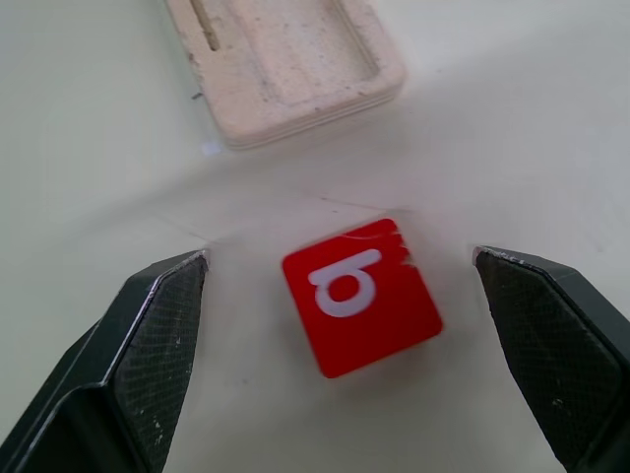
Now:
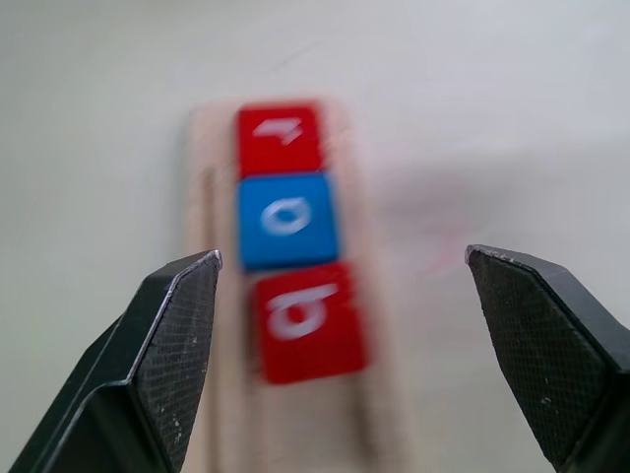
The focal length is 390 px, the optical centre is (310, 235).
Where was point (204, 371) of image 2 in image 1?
on the gripper
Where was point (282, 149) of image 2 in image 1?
out of view
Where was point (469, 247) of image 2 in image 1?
on the gripper
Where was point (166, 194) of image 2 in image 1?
out of view
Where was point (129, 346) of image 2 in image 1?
on the gripper
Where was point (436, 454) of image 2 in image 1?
out of view
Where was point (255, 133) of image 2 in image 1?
out of view
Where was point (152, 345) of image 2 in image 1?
on the gripper
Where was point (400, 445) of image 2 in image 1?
out of view
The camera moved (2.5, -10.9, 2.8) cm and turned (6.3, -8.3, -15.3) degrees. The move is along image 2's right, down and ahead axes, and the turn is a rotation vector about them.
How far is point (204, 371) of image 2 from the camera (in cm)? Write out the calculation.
Match in image 1: it moves with the camera, so can't triangulate
Estimated depth ≈ 8.4 cm
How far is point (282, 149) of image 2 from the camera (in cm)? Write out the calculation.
Match in image 1: out of view, so can't triangulate
Estimated depth ≈ 13.3 cm
